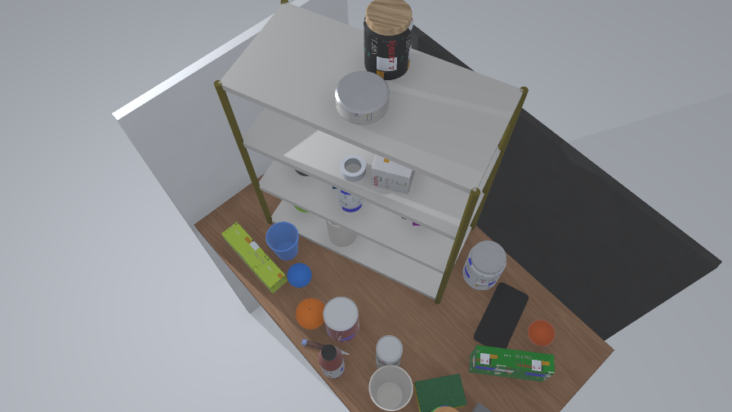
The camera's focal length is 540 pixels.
Q1. What's the straight distance from the sponge at 439,393 over to the spot at pixel 256,306 in m? Tell me briefly.
A1. Approximately 1.04 metres.

Q2. How far does the camera sit from the jar at 484,265 in m? Tell me briefly.
A2. Approximately 1.18 metres.

Q3. Estimate how far from the lens the spot at pixel 70,411 is. I need it in m. Tell me briefly.
A3. That's 1.86 metres.

Q4. Checking: how far is the phone at 501,316 from my camera right now in m? Tell me briefly.
A4. Approximately 1.23 metres.

Q5. Depth reading at the sponge at 439,393 in m? Tell me briefly.
A5. It's about 1.13 metres away.

Q6. Measure the jar at 484,265 to the phone at 501,316, straight line. I need it in m. Tell me briefly.
A6. Roughly 0.14 metres.

Q7. Estimate the depth separation of the spot at pixel 630,147 relative to the spot at pixel 601,293. I need it in m. Tell me briefly.
A7. by 0.91 metres

